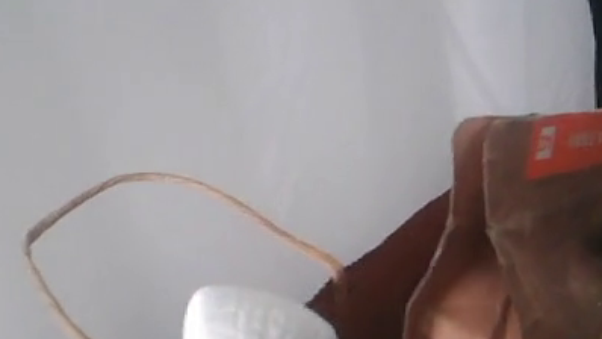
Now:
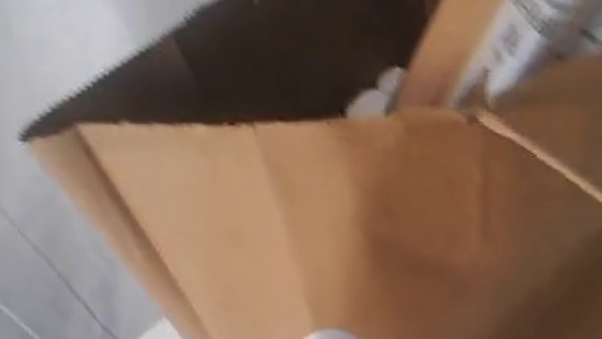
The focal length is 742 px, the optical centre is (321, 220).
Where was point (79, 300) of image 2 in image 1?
out of view
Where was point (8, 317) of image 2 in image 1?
out of view
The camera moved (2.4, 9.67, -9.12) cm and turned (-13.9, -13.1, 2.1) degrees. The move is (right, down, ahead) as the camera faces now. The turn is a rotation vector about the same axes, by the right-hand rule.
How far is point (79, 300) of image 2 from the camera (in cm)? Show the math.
In image 1: out of view, so can't triangulate
Depth ≈ 67.3 cm
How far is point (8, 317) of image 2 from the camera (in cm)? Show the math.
In image 1: out of view, so can't triangulate
Depth ≈ 63.9 cm
